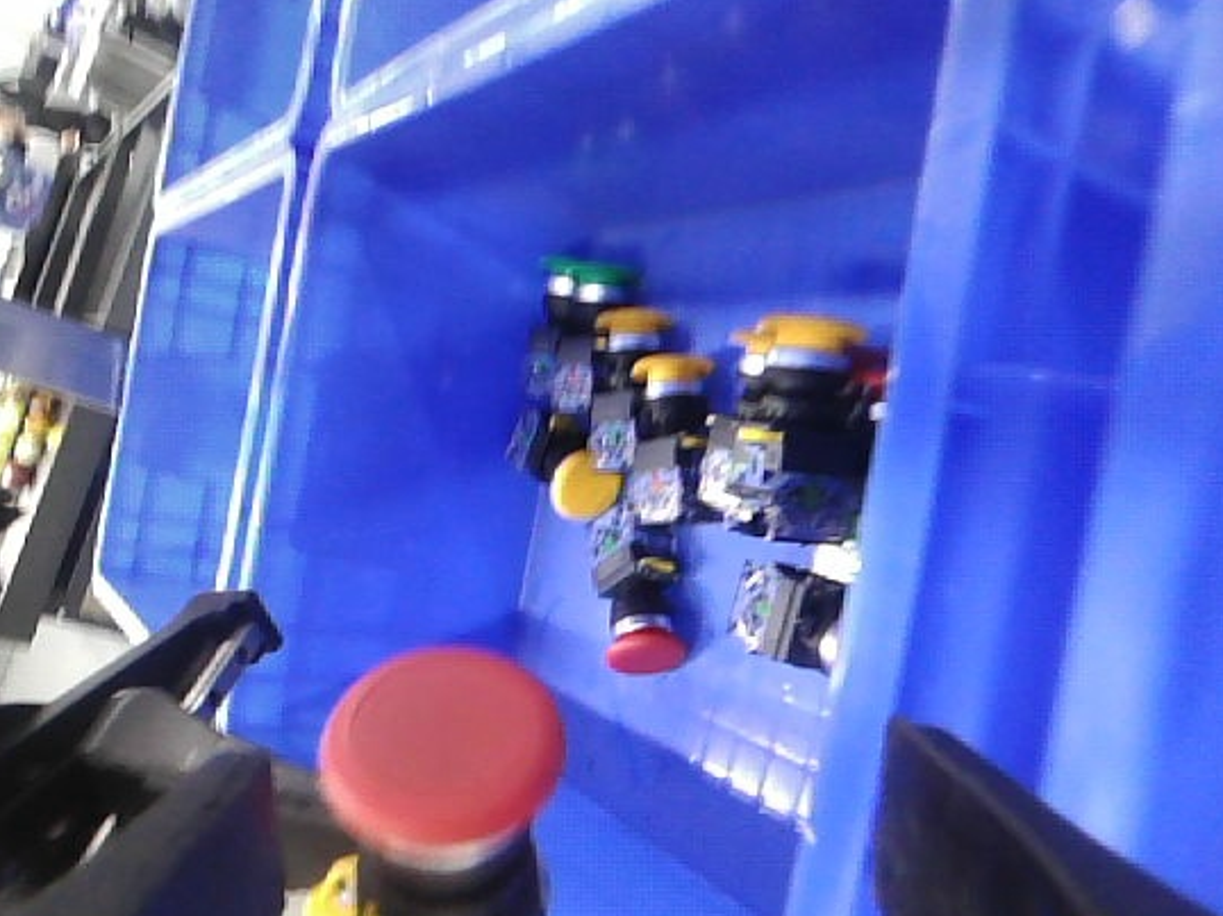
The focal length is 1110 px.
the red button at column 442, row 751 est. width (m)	0.038
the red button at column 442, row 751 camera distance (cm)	17.7
